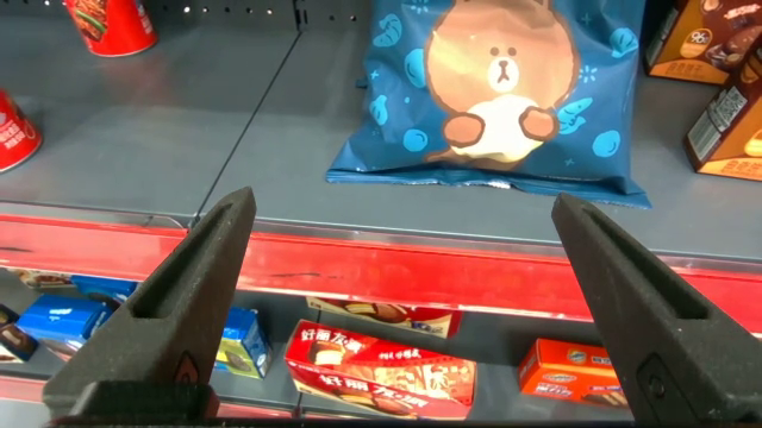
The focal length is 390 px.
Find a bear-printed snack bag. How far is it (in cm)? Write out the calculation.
Location: (501, 75)
Edges: (367, 103), (632, 103)
Span in pixels = 632 - 367 = 265 px
Physical span ≈ 14.8 cm
Distance = focal length × physical span / span in pixels = 390 × 14.8 / 265 = 21.8 cm
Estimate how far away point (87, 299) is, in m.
0.530
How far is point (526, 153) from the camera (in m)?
0.221
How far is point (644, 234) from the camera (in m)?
0.228
